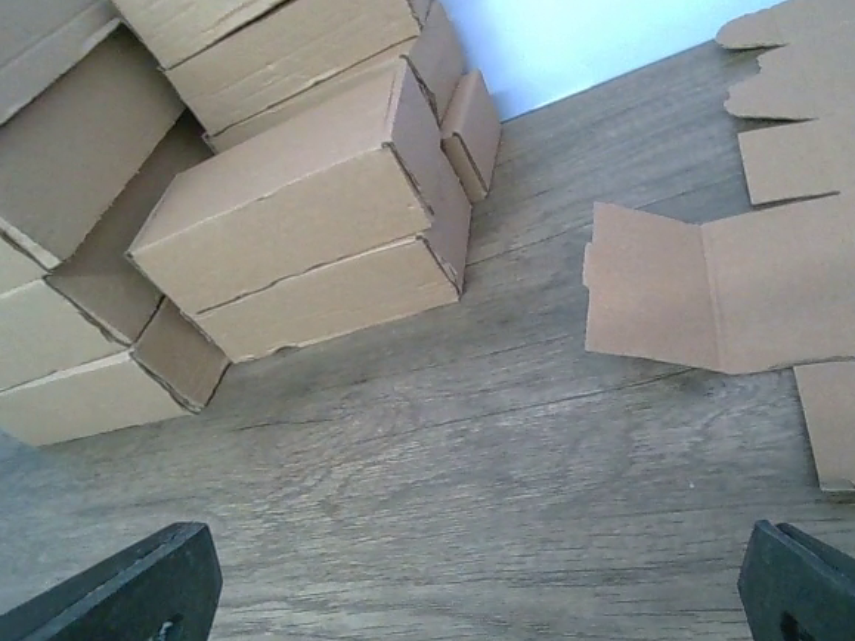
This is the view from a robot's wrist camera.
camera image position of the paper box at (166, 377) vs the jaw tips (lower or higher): higher
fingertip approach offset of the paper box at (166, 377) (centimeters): 24.9
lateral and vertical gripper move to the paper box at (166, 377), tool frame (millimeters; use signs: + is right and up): [-198, -98]
